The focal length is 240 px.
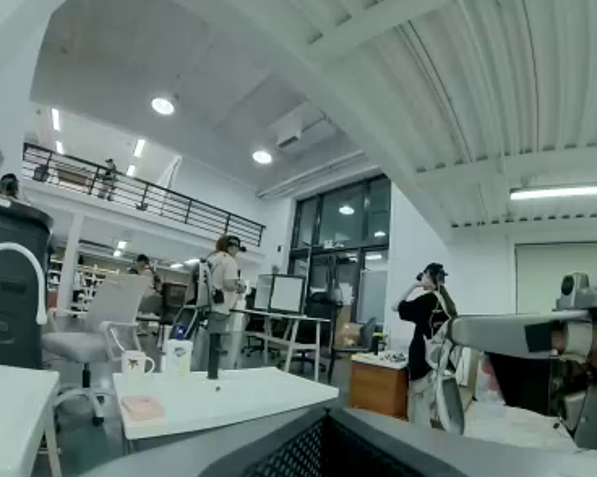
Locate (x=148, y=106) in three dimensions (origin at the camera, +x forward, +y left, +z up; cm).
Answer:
(527.7, 350.8, 323.2)

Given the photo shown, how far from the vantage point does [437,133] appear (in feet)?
7.169

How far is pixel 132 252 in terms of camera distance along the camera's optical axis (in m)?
5.597

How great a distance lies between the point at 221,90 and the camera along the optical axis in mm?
5239

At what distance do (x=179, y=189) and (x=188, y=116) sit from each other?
1.872 m

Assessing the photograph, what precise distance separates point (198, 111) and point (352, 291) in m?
5.824

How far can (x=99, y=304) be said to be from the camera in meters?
1.399

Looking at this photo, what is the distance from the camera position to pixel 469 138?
2103mm

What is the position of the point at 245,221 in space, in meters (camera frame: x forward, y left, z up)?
(7.416, 1.571, 0.530)

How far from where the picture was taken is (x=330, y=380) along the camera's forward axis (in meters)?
2.490

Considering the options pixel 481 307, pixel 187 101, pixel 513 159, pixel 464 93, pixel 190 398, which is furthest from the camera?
pixel 187 101

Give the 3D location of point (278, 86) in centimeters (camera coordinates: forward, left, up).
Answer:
(516.8, 47.7, 331.9)

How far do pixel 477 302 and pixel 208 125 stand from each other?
7344 mm

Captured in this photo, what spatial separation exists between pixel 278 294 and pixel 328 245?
3.964 meters

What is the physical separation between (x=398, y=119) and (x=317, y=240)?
4995 mm

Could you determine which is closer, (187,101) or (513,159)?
(513,159)

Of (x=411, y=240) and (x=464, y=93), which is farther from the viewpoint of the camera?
(x=411, y=240)

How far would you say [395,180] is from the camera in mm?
2738

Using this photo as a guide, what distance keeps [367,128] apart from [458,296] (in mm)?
3347

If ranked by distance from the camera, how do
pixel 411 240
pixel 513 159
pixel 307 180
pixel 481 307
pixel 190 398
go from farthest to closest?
pixel 307 180, pixel 411 240, pixel 481 307, pixel 513 159, pixel 190 398

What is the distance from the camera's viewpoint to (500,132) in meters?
1.745

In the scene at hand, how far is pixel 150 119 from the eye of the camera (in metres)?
5.484

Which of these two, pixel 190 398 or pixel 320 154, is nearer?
pixel 190 398
